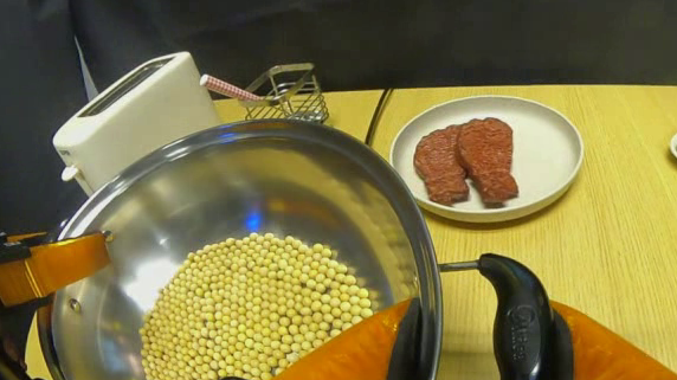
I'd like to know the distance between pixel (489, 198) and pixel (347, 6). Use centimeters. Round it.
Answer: Roughly 40 centimeters.
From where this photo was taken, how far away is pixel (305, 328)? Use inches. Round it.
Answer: It's 8 inches away.
